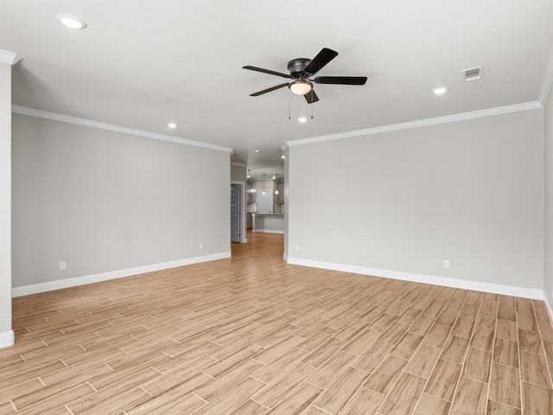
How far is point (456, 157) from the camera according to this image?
4688 millimetres

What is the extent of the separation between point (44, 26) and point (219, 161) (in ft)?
16.0

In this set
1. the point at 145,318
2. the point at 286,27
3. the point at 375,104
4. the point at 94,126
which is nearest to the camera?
the point at 286,27

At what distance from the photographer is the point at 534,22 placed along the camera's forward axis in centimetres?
226

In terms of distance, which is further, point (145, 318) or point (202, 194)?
point (202, 194)

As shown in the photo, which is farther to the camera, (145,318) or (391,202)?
(391,202)

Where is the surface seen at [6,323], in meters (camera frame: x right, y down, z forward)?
(-2.54, 1.09, 2.75)

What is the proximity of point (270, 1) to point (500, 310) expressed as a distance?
430 centimetres

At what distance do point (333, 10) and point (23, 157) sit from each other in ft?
15.7

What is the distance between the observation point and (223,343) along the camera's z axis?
2.81 m

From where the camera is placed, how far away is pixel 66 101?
4031mm

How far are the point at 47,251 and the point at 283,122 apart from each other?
14.0ft

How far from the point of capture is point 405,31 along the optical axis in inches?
93.9

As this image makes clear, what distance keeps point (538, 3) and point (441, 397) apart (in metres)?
2.83

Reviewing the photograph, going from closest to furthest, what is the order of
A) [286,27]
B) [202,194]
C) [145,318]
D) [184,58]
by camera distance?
1. [286,27]
2. [184,58]
3. [145,318]
4. [202,194]

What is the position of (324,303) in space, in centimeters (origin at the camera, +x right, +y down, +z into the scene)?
(65, 130, 396)

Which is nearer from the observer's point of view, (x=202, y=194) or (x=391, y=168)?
(x=391, y=168)

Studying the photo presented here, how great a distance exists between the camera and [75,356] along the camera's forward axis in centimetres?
257

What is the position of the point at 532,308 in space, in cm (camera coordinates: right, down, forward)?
(330, 130, 377)

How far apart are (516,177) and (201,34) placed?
4.58 m

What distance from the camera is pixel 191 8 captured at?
2.10 m

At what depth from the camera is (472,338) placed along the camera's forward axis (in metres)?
2.94

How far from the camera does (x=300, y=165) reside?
21.3 ft
